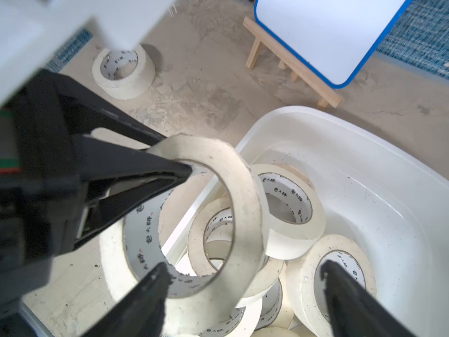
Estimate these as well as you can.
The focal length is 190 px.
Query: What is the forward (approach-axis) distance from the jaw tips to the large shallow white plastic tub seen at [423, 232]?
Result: The remaining forward travel before the fingers are even with the large shallow white plastic tub is 15.9 centimeters.
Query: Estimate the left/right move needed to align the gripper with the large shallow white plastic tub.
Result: The left-right offset of the large shallow white plastic tub with respect to the end effector is 26.9 centimeters right.
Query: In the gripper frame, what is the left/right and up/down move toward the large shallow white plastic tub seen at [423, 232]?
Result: In the tool frame, pointing the fingers straight at the large shallow white plastic tub seen at [423, 232] calls for a shift of 26.9 centimeters right and 13.0 centimeters down.
